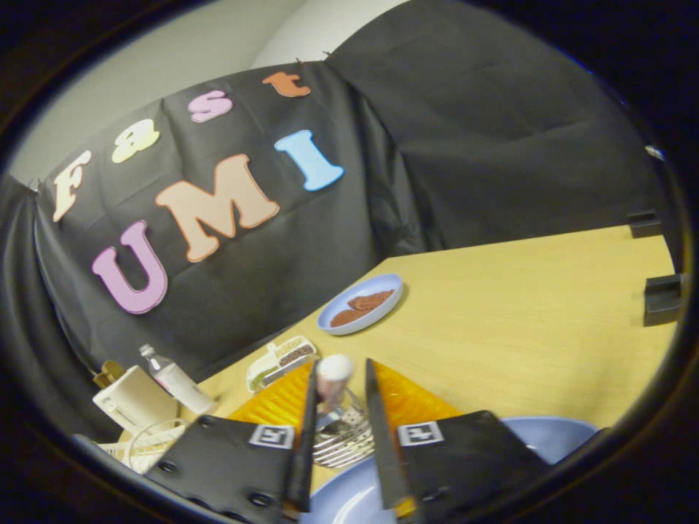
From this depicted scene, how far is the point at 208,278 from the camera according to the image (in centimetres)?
68.1

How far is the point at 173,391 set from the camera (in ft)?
0.877

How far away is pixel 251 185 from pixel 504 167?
0.892 meters

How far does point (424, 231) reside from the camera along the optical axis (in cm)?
92.9

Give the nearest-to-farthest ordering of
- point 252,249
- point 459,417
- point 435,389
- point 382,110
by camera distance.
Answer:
point 459,417, point 435,389, point 252,249, point 382,110

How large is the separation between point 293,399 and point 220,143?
976 mm

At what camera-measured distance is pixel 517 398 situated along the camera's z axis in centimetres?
12.7

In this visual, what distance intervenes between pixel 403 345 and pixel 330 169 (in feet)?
2.555

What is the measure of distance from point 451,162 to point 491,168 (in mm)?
164

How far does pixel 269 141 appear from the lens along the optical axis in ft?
2.555

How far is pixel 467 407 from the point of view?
152 millimetres

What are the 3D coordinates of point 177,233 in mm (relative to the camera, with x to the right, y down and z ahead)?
(-576, -115, 646)

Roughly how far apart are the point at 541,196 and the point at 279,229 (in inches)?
36.26

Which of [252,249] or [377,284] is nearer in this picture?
[377,284]

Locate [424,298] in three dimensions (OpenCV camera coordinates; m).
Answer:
(0.132, 0.073, 0.402)

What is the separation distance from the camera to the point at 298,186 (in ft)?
2.649

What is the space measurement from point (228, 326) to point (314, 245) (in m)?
0.430

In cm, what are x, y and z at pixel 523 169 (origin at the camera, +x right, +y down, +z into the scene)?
(59.3, -36.7, 59.0)

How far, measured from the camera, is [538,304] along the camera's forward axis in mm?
216

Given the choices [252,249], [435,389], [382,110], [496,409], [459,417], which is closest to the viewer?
[459,417]

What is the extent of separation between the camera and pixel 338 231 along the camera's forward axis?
0.833 m

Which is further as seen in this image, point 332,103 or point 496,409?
point 332,103
